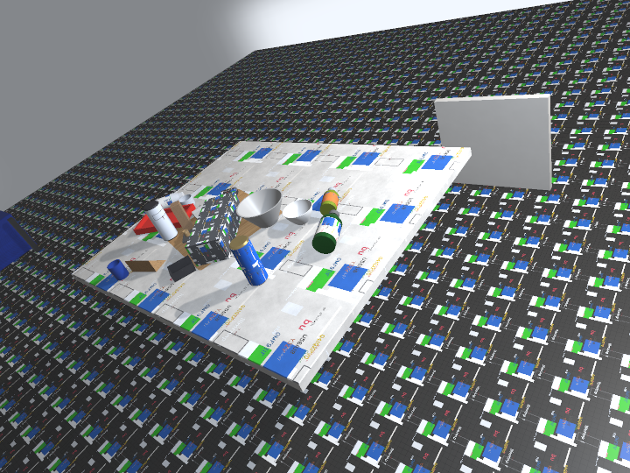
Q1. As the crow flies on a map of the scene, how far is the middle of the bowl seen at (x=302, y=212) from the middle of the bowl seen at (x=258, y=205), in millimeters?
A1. 125

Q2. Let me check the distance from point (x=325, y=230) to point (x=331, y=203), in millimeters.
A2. 151

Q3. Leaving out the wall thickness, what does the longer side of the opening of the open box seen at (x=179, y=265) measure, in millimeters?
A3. 65

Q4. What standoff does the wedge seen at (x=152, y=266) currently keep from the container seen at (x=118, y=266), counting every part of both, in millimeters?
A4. 11

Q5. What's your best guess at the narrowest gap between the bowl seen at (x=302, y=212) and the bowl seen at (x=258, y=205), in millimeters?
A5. 16

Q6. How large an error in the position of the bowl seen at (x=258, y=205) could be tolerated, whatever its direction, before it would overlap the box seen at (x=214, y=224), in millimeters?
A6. 27

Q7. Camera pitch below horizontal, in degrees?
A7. 34

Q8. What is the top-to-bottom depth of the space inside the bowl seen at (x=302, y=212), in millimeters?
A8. 39

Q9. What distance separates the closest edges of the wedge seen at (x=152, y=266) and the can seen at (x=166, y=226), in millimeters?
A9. 91

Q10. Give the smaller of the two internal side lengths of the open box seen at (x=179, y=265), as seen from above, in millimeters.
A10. 50

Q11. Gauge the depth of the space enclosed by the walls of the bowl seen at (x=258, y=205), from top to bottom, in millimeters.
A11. 69

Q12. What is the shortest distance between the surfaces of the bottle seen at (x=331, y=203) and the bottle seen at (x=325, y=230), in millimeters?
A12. 33

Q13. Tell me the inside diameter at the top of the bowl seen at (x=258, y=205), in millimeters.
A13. 142

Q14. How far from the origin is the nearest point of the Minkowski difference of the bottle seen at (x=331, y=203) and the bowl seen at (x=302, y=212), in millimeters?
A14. 22

